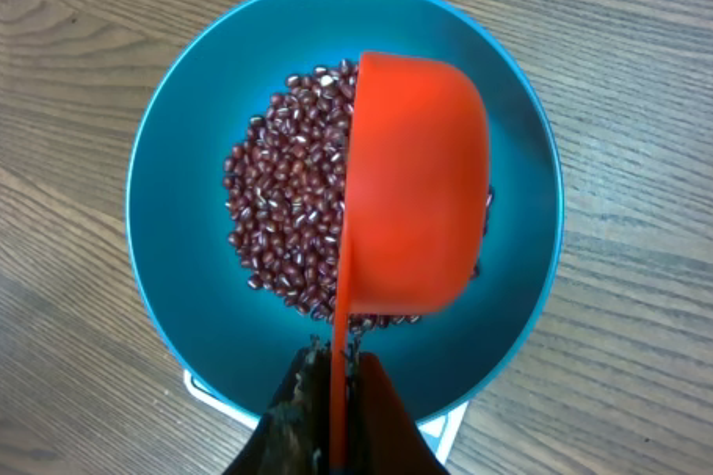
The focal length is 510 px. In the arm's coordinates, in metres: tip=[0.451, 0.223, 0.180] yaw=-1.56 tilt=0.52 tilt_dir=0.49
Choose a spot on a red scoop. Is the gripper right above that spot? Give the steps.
Red scoop: at (416, 185)
Where the gripper would land: (439, 267)
Error right in the picture ≈ 0.011 m (as if seen from straight overhead; perspective puts the point's pixel left of the landing spot)
Error up in the picture ≈ 0.036 m
Picture right, in the arm's axes = (cos(yaw), sin(yaw)) = (cos(-1.56), sin(-1.56)) = (0.011, -1.000)
Picture up, in the arm's axes = (-sin(yaw), cos(yaw)) = (1.000, 0.011)
Move = error right × picture right + error up × picture up = 0.011 × (0.011, -1.000) + 0.036 × (1.000, 0.011) = (0.036, -0.011) m
Target = tip + move = (0.451, 0.223) + (0.036, -0.011) = (0.487, 0.212) m
Distance to move = √(0.036² + (-0.011)²) = 0.038 m
Lined up (within 0.02 m)? 0.038 ≥ 0.02, so no
